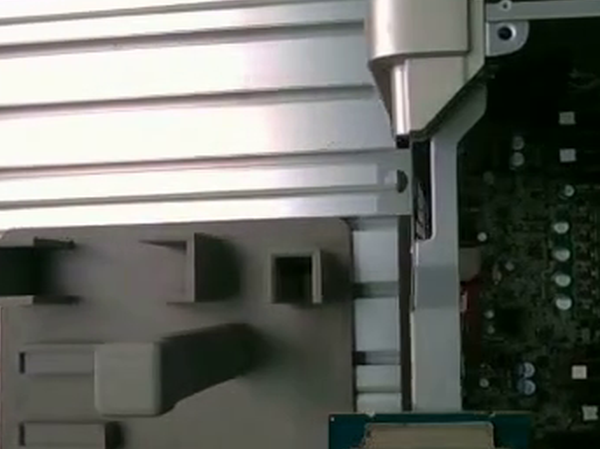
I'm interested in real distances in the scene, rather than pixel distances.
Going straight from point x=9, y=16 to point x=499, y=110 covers 32 centimetres.
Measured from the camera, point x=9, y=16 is 47 centimetres away.
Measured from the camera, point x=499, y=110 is 38 centimetres away.
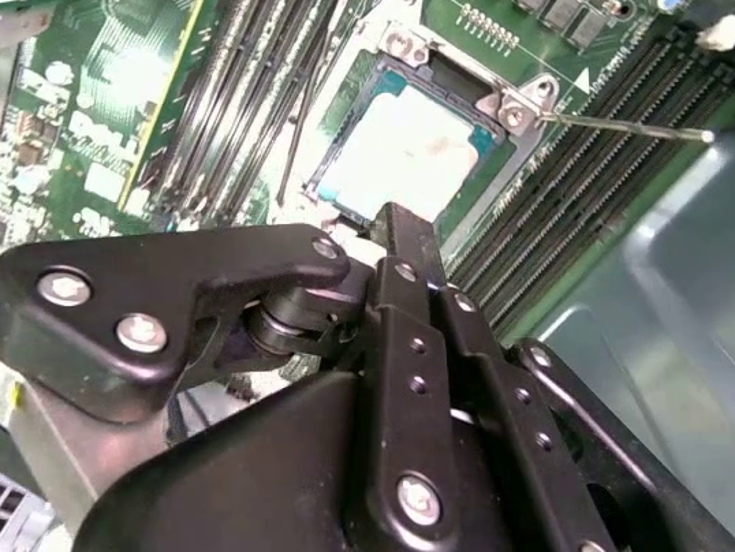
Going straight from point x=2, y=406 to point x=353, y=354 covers 6 centimetres.
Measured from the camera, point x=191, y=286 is 9 centimetres away.
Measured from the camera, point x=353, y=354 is 10 centimetres away.
